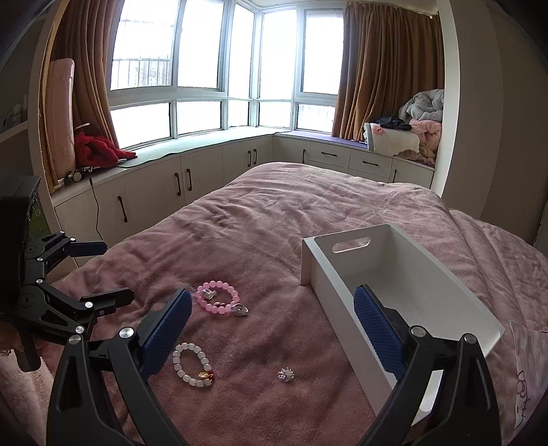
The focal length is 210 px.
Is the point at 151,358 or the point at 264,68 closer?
the point at 151,358

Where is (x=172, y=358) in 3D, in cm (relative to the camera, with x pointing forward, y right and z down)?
(22.5, -14.0, 17.9)

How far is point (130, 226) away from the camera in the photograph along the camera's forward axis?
82.6cm

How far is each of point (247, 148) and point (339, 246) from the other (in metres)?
1.296

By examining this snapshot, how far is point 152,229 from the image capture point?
19.13 inches

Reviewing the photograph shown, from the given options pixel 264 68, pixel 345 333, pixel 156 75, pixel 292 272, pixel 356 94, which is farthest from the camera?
pixel 264 68

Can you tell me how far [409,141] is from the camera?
1268mm

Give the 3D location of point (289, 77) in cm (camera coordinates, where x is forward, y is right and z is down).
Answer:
(200.7, 18.6, -177.1)

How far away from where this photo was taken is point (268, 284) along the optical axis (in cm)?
35.4

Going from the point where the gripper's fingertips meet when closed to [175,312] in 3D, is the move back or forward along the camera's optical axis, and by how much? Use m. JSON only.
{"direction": "back", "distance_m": 0.039}

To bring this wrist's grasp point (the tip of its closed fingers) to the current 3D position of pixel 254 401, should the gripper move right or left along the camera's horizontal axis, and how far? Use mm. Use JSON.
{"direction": "left", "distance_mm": 24}

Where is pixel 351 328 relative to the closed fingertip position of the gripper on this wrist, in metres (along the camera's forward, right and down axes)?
(0.084, 0.089, 0.080)

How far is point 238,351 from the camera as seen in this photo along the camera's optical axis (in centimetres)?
24.7

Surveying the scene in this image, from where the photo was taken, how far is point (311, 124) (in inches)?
86.03

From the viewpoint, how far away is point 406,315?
280 millimetres

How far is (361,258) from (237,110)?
7.901ft

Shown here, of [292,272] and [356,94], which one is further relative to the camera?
[356,94]

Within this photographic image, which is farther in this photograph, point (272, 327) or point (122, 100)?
point (122, 100)

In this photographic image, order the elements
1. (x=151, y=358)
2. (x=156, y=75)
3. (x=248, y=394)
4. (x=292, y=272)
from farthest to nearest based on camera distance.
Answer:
(x=156, y=75) > (x=292, y=272) > (x=248, y=394) > (x=151, y=358)

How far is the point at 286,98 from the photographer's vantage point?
2.145 m

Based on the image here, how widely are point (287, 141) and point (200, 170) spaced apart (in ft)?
3.034

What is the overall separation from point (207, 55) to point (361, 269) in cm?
223.5

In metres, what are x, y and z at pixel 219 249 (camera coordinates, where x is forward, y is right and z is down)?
(0.421, -0.111, 0.044)

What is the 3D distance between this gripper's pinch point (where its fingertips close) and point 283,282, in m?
0.242

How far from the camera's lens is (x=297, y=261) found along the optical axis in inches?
16.31

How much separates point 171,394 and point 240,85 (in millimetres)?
2684

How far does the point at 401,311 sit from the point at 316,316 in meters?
0.154
